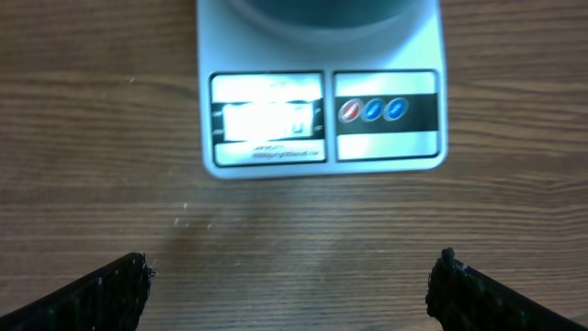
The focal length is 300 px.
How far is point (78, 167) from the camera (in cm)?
18.2
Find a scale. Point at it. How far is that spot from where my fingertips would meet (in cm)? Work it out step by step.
Where the fingertips would meet: at (292, 271), depth ≈ 9.5 cm
Scale: at (323, 84), depth ≈ 18.0 cm
Ahead = object depth - fingertip depth = 18.0 - 9.5 = 8.5 cm
Right of the fingertips ≈ 1.8 cm
Down from the fingertips ≈ -8.3 cm
Distance = √(ahead² + right² + down²) = √(8.5² + 1.8² + (-8.3)²) = 12.0 cm
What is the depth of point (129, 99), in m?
0.189
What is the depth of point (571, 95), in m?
0.219
